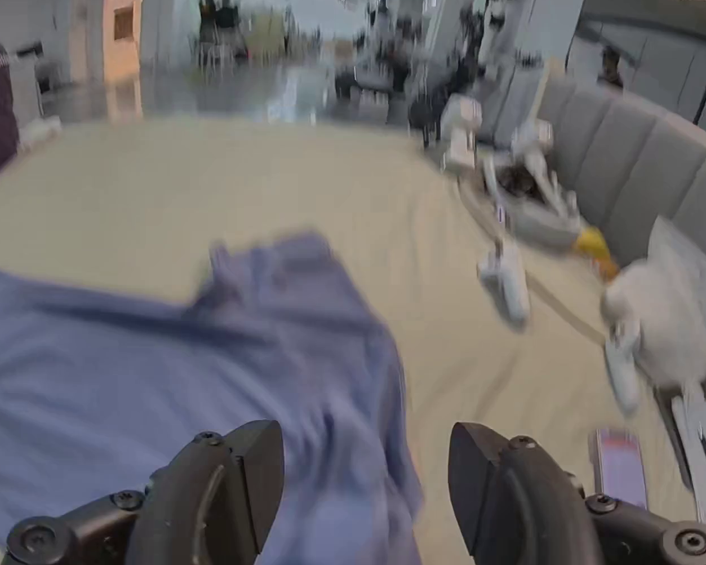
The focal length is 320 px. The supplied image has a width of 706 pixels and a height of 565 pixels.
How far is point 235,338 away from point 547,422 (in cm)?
34.0

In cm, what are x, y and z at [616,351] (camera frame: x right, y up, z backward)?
(36.8, -9.7, -34.2)

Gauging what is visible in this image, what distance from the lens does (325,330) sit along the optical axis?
328mm

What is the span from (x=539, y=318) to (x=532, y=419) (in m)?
0.167

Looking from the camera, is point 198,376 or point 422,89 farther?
point 422,89

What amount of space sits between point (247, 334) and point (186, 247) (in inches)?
7.51

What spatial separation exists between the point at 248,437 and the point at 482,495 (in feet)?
0.243

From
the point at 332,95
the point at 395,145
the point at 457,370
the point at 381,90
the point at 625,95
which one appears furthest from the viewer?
the point at 332,95

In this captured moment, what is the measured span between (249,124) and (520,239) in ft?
2.639

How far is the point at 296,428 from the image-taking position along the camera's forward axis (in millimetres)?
247

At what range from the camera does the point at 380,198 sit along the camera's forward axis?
0.587 meters

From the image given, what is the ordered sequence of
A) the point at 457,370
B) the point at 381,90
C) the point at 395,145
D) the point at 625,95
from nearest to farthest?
the point at 457,370, the point at 625,95, the point at 395,145, the point at 381,90

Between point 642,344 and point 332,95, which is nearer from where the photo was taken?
point 642,344

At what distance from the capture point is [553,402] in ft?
0.987

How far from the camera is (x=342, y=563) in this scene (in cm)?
17.0

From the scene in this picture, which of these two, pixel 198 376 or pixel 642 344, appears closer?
pixel 198 376

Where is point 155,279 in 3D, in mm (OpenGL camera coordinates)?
(-247, 4, -354)

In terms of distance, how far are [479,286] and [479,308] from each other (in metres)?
0.047

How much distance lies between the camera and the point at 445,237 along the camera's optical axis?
51.5 cm

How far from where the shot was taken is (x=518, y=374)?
1.074 feet

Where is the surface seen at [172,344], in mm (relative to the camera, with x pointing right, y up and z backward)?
(-186, -63, -293)

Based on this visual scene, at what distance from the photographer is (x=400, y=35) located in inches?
117.01

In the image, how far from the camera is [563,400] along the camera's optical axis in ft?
0.994
